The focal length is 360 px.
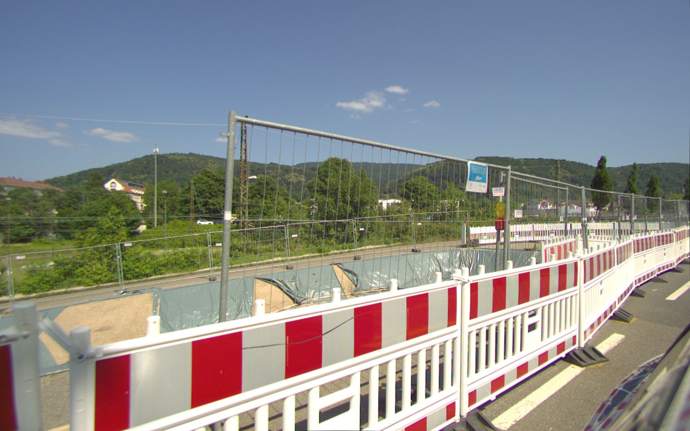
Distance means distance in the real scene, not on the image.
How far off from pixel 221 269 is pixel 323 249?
615cm

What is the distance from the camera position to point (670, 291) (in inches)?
272

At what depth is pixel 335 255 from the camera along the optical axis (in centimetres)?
2025

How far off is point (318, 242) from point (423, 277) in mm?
8567

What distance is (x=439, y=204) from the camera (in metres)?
28.1

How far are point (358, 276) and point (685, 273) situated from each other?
34.5 ft

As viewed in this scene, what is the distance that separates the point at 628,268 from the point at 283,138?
642 cm

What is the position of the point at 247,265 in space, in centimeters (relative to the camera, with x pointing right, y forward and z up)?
(-501, 1932, -284)

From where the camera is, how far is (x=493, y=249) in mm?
17893

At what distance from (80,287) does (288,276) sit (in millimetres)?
10767

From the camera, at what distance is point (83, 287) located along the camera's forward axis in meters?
17.4

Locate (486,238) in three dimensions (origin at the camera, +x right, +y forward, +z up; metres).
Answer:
(8.35, 20.32, -1.50)

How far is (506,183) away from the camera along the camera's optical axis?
4310 millimetres

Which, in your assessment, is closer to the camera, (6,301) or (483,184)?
(483,184)

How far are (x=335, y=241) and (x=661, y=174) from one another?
122 ft

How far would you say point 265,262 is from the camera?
64.9 feet

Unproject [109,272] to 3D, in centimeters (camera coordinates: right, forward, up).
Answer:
(-1174, 1814, -300)

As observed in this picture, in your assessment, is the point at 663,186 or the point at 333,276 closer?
the point at 333,276

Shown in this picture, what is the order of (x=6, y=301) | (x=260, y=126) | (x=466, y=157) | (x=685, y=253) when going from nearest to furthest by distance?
(x=260, y=126)
(x=466, y=157)
(x=685, y=253)
(x=6, y=301)

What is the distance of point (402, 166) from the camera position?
9.62ft

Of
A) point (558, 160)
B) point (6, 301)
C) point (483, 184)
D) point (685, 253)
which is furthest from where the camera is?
point (558, 160)

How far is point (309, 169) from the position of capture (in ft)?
7.92

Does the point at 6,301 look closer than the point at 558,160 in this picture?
Yes
